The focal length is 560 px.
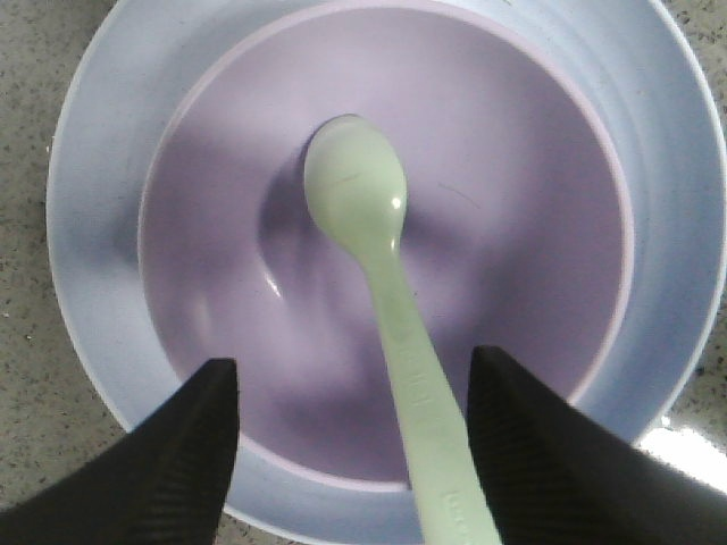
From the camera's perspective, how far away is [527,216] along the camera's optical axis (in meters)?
0.184

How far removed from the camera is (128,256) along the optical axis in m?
0.208

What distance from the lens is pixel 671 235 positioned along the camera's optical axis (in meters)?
0.185

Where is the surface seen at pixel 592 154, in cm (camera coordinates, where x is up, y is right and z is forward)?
(2.6, 6.9, 16.0)

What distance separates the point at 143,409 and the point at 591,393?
0.155m

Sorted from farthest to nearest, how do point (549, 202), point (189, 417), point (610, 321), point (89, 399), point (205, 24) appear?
point (89, 399) > point (205, 24) > point (549, 202) > point (610, 321) > point (189, 417)

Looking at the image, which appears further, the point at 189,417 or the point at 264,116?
the point at 264,116

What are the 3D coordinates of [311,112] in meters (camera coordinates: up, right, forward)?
(0.045, -0.013, 0.185)

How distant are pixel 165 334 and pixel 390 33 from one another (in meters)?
0.106

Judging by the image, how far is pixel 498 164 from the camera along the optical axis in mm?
187

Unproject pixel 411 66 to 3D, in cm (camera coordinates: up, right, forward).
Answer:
(5.7, 1.9, 17.5)

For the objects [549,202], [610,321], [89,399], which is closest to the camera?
[610,321]

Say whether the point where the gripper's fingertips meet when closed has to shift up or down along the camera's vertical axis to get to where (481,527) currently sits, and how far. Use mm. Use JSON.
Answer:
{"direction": "down", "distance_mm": 37}

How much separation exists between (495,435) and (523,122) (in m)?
0.105

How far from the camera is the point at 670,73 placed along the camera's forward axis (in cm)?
18.0

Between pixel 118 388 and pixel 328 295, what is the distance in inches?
3.11

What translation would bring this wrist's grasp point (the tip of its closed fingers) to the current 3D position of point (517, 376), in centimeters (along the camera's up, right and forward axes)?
(0.7, 3.0, -1.8)

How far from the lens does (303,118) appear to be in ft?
0.606

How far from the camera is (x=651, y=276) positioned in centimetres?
18.8

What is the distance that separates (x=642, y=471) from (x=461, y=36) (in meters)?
0.123

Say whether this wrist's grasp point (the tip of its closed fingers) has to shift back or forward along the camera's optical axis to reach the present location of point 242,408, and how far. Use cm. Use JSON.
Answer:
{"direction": "forward", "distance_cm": 4.4}

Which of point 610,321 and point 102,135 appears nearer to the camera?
point 610,321

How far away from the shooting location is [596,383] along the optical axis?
192mm

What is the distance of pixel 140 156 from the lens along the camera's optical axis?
0.206 metres

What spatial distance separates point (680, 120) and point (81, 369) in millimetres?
237

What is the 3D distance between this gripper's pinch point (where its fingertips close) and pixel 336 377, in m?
0.074

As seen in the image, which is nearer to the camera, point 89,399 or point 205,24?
point 205,24
